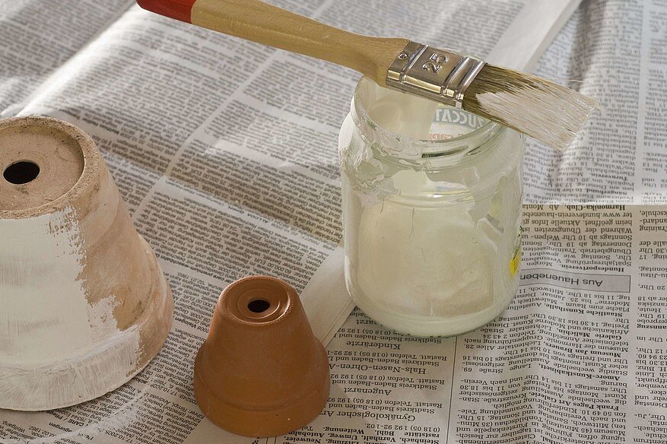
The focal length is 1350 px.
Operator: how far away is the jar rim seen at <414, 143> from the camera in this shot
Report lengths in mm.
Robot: ~582 millimetres.
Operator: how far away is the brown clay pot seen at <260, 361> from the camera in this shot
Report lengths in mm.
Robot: ~591 millimetres.
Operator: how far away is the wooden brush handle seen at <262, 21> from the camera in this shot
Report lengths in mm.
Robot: ~603 millimetres.
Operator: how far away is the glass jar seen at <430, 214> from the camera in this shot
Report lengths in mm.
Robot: ~616 millimetres.
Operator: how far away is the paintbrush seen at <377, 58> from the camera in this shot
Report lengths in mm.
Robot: ~582 millimetres.
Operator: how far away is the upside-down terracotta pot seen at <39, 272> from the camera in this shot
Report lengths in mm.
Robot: ~586 millimetres.
